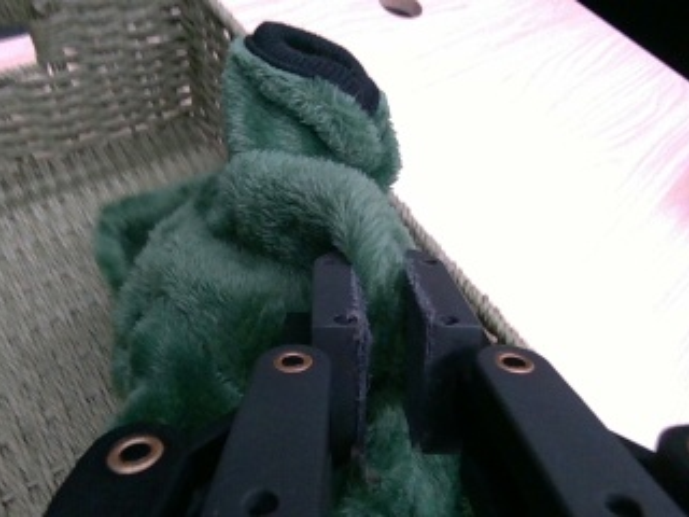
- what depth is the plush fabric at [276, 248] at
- 12.3 centimeters
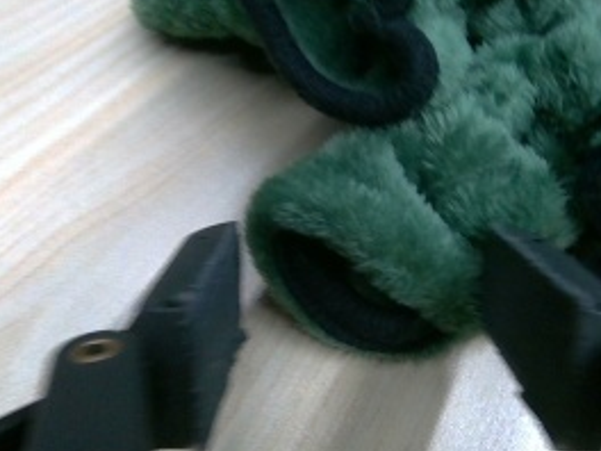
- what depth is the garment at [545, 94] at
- 10.4 centimeters
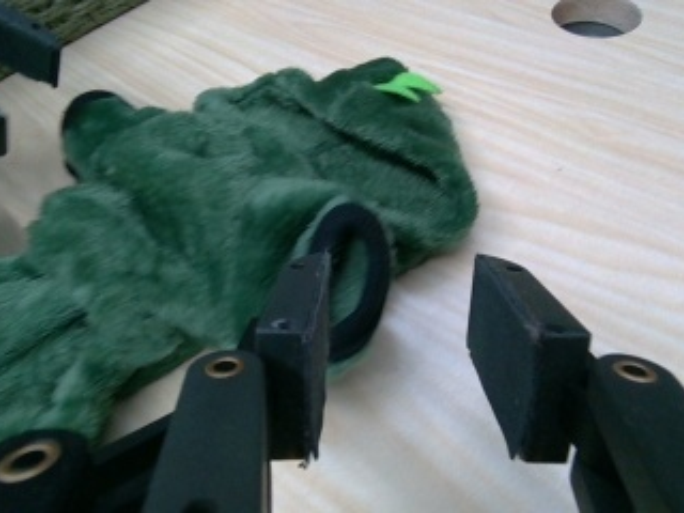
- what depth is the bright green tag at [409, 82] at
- 20.9 centimeters
